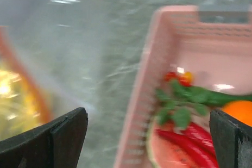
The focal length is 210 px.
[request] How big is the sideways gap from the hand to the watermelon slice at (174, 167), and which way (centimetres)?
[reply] About 3 centimetres to the right, I think.
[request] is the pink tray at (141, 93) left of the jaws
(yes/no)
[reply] Yes.
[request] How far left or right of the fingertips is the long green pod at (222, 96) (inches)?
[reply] Maybe 4 inches to the right.
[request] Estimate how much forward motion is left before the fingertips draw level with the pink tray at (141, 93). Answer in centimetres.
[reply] About 12 centimetres along the axis.
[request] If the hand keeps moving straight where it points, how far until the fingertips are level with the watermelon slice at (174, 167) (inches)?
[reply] 1 inch along the approach axis.
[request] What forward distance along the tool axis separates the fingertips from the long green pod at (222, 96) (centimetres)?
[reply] 11 centimetres ahead.
